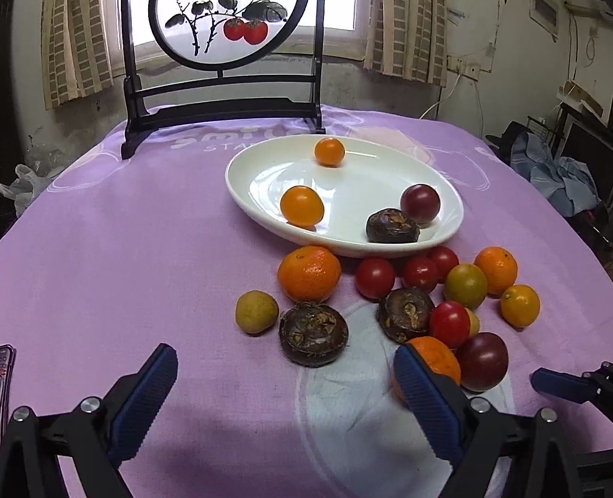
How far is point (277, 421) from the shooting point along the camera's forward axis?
131mm

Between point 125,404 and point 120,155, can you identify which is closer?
point 125,404

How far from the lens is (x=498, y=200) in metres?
0.35

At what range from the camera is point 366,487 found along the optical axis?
10.3 cm

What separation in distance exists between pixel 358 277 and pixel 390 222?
0.06 metres

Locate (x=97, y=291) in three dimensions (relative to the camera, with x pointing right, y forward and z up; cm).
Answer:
(-17.1, 18.2, -3.2)

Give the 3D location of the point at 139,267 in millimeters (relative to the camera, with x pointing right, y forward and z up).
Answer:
(-141, 206, -14)

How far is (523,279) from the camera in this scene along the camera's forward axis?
234mm

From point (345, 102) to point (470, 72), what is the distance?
0.65m

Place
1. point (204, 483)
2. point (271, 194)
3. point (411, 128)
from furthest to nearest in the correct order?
point (411, 128), point (271, 194), point (204, 483)

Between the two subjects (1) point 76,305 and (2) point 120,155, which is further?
(2) point 120,155

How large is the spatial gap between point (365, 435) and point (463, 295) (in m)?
0.12

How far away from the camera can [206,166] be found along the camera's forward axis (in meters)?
0.34

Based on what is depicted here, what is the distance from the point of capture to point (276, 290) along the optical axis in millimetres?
202

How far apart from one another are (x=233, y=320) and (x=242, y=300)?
22 millimetres

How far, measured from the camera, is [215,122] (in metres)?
0.49

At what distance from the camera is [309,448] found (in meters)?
0.12

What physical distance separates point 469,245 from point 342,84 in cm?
97.9

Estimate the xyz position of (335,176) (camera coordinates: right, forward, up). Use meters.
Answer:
(0.036, 0.339, 0.090)

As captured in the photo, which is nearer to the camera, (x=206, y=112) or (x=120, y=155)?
(x=120, y=155)

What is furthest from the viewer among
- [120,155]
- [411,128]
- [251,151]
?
[411,128]

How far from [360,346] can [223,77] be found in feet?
1.54

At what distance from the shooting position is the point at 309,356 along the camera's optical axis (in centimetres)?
15.2
